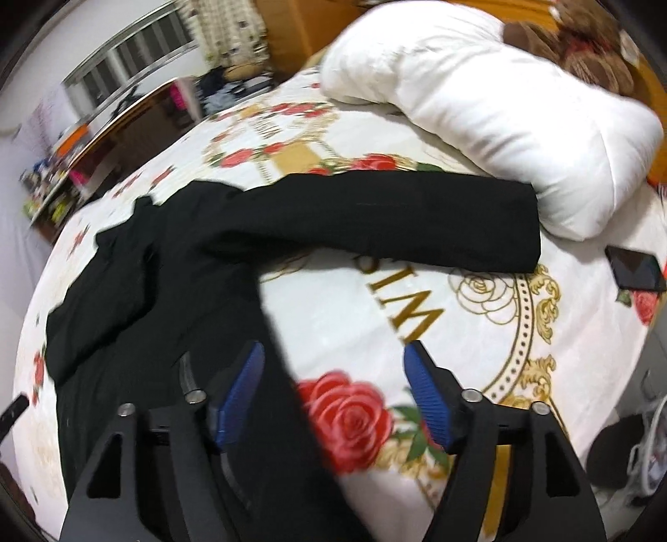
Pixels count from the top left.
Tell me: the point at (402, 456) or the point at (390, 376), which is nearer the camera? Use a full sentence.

From the camera's viewpoint, the closer of the point at (402, 456) and the point at (390, 376) is the point at (402, 456).

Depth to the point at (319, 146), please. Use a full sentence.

The point at (319, 146) has a depth from the camera of 48.6 centimeters.

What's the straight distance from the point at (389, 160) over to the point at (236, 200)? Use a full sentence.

A string stretched from the point at (389, 160) to the point at (236, 200) would measure 26.4 centimeters.

